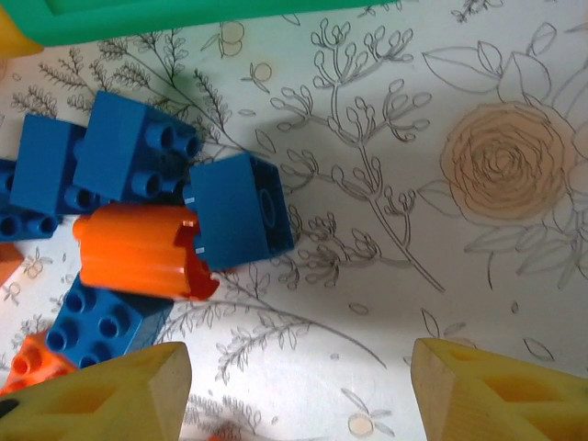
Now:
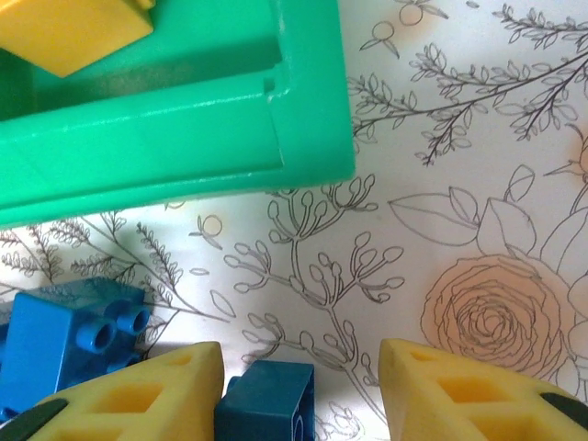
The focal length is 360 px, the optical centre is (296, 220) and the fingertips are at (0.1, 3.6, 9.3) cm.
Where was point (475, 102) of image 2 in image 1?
out of view
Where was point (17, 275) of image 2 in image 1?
[80, 114]
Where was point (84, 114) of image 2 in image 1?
out of view
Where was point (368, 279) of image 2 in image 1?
[397, 121]
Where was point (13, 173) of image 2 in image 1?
out of view
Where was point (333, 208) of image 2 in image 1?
[372, 58]
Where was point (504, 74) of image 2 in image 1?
out of view
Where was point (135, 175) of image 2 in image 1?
out of view
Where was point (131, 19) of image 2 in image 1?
out of view
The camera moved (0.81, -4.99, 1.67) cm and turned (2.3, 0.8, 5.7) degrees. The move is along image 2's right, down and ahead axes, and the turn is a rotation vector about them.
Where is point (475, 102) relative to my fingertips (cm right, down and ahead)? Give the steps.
Match in image 1: out of view, so can't triangulate
Depth ≈ 10.2 cm
Right of the camera = (x - centre x) · depth / focal length = (475 - 296) · 10.2 / 360 = 5.1 cm
Down from the camera = (y - centre y) · depth / focal length = (102 - 220) · 10.2 / 360 = -3.3 cm
From the fingertips = (right, down, depth) - fingertips = (5.1, -3.3, 10.2) - (0.1, 3.6, 9.3) = (5.0, -6.9, 0.9) cm
Would closing now pinch that exact spot? no
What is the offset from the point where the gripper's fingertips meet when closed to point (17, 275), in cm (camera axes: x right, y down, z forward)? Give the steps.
Match in image 1: (80, 114)
Lens distortion: small
Corrected for the turn = (80, 114) rotated by (-2.3, -0.8, -5.7) degrees = (66, 151)
Disparity in y = 151 - 275 = -124 px
Pixels from centre = 151 - 220 = -69 px
Depth = (focal length · move down - pixels from centre · move ahead) / disparity = (360 · (-4.99) - (-69) · 1.67) / (-124) = (-1796.4 - (-115.23)) / (-124) = -1681.17 / (-124) = 13.6 cm
Right of the camera = (x - centre x) · depth / focal length = (17 - 296) · 13.6 / 360 = -10.5 cm
Down from the camera = (y - centre y) · depth / focal length = (275 - 220) · 13.6 / 360 = 2.1 cm
From the fingertips = (right, down, depth) - fingertips = (-10.5, 2.1, 13.6) - (0.1, 3.6, 9.3) = (-10.6, -1.5, 4.3) cm
Would closing now pinch that exact spot? no
